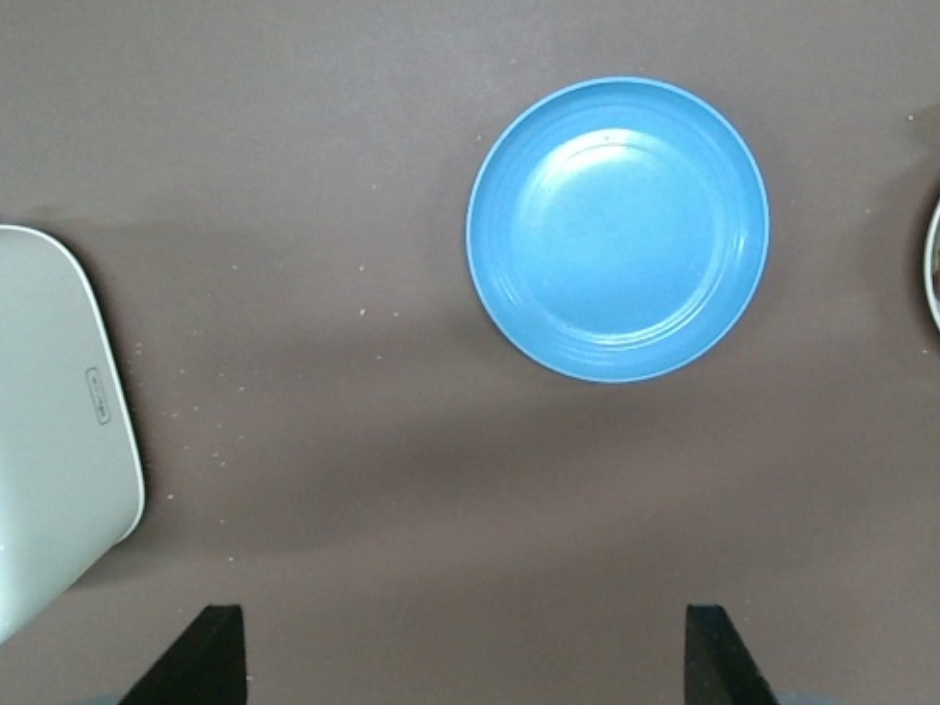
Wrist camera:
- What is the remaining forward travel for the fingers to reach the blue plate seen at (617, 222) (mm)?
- The blue plate seen at (617, 222) is 349 millimetres ahead.
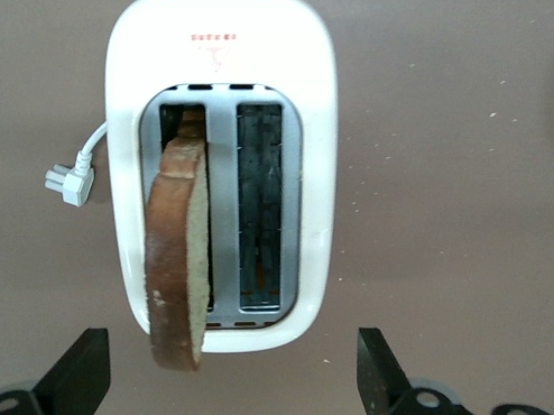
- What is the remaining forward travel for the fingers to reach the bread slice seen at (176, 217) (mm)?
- The bread slice seen at (176, 217) is 21 millimetres ahead.
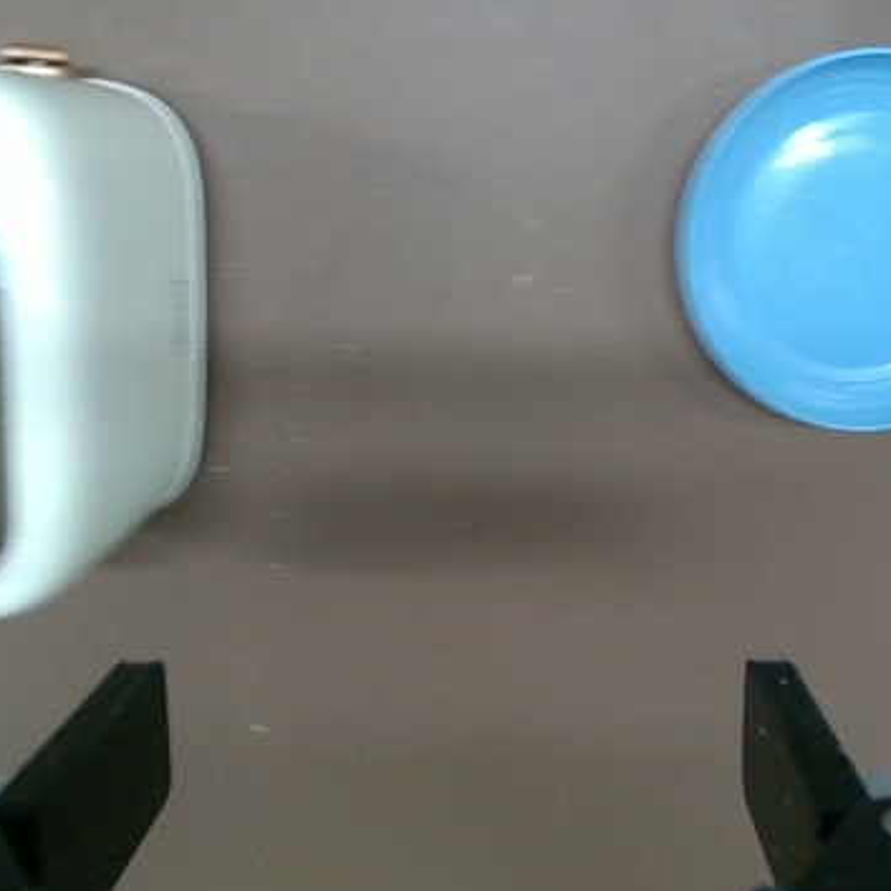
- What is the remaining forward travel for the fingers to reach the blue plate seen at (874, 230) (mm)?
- The blue plate seen at (874, 230) is 362 millimetres ahead.
